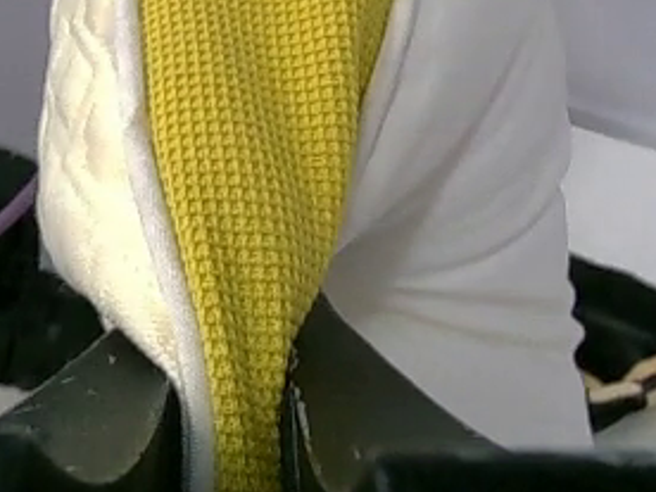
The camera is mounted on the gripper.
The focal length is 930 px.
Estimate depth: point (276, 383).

about 0.09 m

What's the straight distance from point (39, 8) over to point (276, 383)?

about 0.83 m

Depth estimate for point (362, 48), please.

about 0.10 m

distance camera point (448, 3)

about 0.11 m

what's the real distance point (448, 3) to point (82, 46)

about 0.04 m

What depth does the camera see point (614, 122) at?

about 0.90 m

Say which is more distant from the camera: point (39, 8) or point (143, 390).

point (39, 8)

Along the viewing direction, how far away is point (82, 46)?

about 0.10 m

